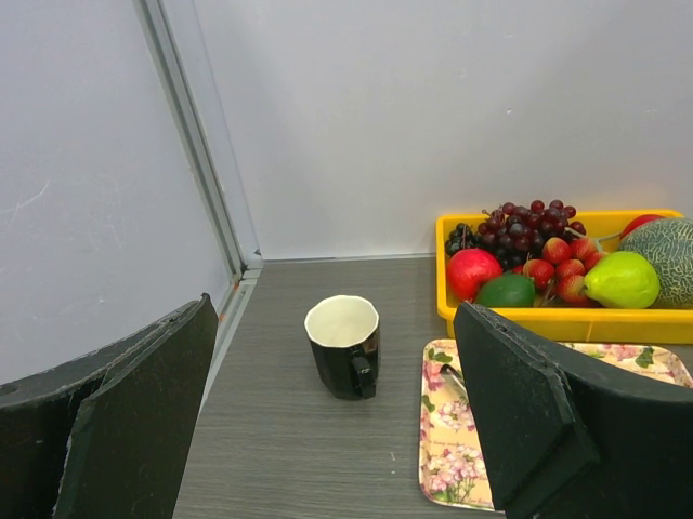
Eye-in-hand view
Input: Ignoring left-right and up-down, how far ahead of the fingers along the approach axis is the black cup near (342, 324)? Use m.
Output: Estimated 0.193 meters.
